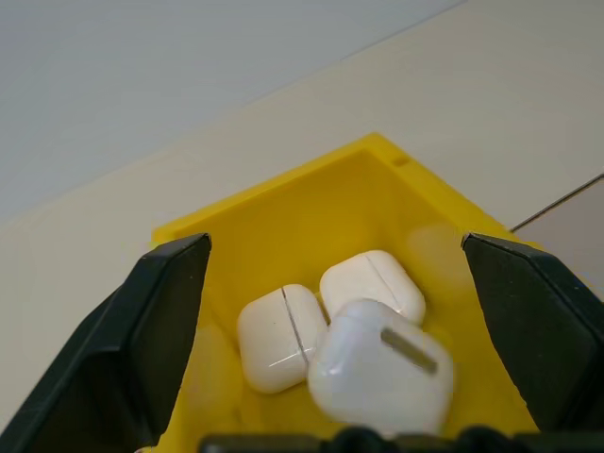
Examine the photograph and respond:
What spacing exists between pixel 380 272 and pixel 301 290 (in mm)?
43

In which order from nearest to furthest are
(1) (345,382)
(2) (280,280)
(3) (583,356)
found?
(3) (583,356), (1) (345,382), (2) (280,280)

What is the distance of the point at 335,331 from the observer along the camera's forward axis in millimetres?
149

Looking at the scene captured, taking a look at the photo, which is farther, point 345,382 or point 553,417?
point 345,382

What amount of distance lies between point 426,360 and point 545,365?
0.08m

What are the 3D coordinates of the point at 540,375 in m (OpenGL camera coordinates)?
(0.045, -0.028, -0.070)

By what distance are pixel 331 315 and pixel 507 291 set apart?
0.353ft

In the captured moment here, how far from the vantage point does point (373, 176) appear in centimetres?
17.7

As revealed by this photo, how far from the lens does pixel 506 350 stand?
0.267 ft

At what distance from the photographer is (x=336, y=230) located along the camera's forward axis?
195 mm

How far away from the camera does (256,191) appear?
6.79 inches

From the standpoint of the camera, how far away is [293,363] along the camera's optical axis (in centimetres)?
16.9

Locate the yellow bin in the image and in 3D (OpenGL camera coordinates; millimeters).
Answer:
(302, 202), at (-1, 12, -184)

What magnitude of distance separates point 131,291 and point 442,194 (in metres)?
0.11

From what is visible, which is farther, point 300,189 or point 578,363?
point 300,189

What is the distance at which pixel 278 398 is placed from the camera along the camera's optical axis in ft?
0.58

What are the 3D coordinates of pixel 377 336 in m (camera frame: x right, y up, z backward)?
(0.029, -0.043, -0.144)

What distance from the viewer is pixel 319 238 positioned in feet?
0.64
